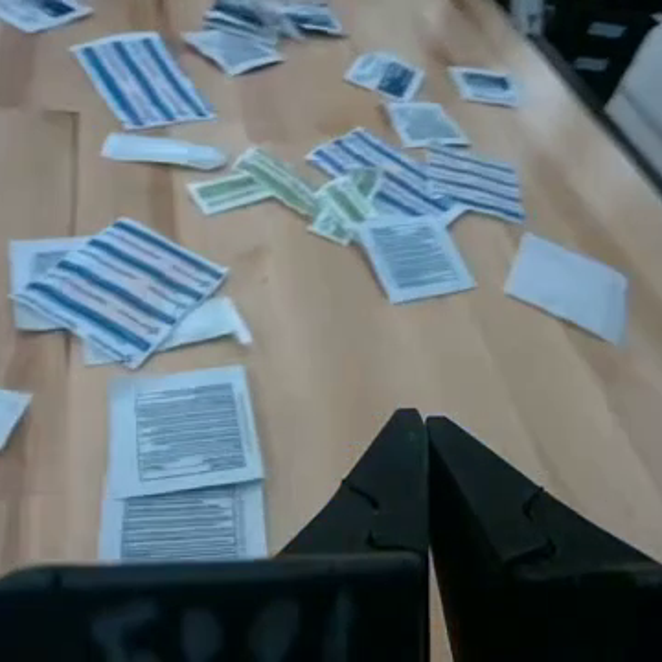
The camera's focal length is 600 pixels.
If I draw an arrow from the gripper to the text-printed packet at pixel column 184, row 447, does it point right or left?
[A] right [B] left
[B] left

Suppose the text-printed packet at pixel column 184, row 447 gets bumped leftward in the photo. Does that move it toward the centre?
[A] yes [B] no
[B] no

Which statement about distance from the camera is true: the striped packet at pixel column 144, row 85 is nearer or the text-printed packet at pixel column 184, row 447 is nearer?
[A] the text-printed packet is nearer [B] the striped packet is nearer
[A] the text-printed packet is nearer

